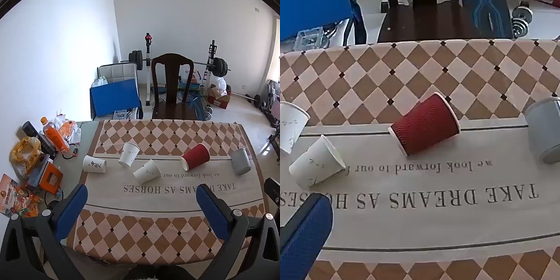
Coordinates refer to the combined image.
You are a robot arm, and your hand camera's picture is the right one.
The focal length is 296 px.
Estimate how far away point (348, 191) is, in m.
0.489
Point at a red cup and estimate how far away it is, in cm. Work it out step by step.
Location: (424, 123)
Edges: (398, 140), (452, 109)
Apparent span = √((452 − 398)² + (140 − 109)²) = 62 px
Actual span ≈ 10.5 cm
Distance from the camera = focal length × actual span / apparent span = 296 × 10.5 / 62 = 50.1 cm
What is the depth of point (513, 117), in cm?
59.8
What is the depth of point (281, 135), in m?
0.488
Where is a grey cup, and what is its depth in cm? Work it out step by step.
Location: (551, 130)
Edges: (540, 100), (559, 161)
Apparent span = √((559 − 540)² + (161 − 100)²) = 64 px
Actual span ≈ 11.9 cm
Distance from the camera = focal length × actual span / apparent span = 296 × 11.9 / 64 = 55.0 cm
